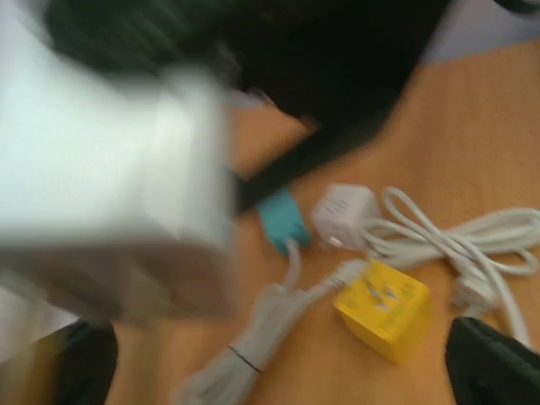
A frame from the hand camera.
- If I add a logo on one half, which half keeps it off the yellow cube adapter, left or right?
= left
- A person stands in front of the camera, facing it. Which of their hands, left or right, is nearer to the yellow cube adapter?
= left
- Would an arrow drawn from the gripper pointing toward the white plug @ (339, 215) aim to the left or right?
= right
